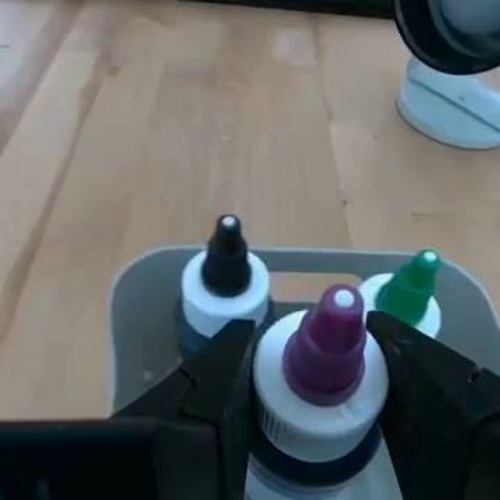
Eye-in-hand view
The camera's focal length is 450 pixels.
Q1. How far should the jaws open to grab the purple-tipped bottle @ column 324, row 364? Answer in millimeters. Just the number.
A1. 13

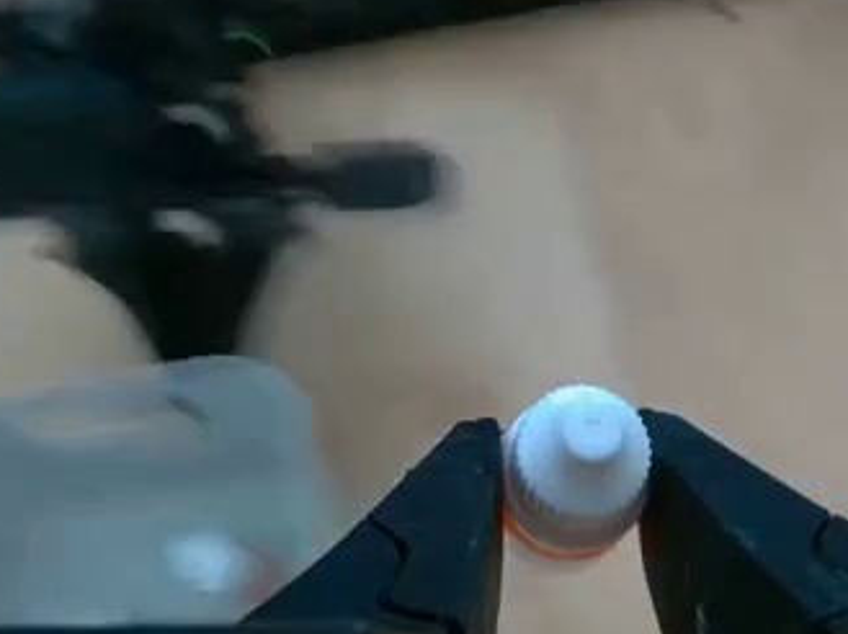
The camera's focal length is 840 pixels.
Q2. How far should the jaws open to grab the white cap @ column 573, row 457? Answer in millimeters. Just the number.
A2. 15

